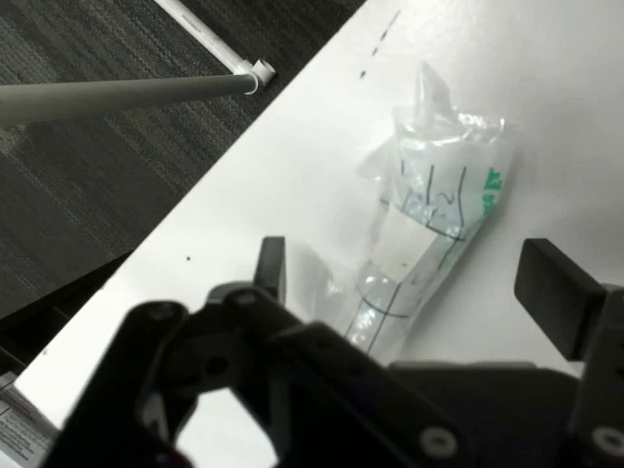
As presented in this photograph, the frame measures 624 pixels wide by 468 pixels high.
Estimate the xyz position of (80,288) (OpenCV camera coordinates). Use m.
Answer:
(-0.385, 0.090, 0.794)

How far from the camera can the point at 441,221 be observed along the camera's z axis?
0.157 metres

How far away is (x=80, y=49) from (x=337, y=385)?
1.180 m

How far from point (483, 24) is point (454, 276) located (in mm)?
85

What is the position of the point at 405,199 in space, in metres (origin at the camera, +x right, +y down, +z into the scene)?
(0.032, -0.012, 0.162)

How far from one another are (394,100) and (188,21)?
0.885m

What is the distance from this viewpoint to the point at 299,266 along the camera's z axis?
18.6 centimetres

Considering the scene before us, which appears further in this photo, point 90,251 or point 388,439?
point 90,251

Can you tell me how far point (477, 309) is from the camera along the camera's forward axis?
17.4cm

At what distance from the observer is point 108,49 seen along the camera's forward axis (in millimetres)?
1037

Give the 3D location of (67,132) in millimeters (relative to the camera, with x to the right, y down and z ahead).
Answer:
(-555, -230, 1089)

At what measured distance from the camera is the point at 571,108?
15.3 centimetres

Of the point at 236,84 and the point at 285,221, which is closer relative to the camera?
the point at 285,221

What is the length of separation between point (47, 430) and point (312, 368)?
614 mm

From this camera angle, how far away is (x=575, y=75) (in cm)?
15.1

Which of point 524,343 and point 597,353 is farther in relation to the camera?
point 524,343

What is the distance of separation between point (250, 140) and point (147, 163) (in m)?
0.952

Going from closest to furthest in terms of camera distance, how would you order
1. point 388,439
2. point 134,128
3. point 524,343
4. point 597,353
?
1. point 388,439
2. point 597,353
3. point 524,343
4. point 134,128

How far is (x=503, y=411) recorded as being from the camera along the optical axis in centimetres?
8.4

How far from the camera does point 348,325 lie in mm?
186

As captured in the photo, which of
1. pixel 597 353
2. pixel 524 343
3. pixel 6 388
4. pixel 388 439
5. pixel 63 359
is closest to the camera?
pixel 388 439

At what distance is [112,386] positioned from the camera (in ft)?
0.283
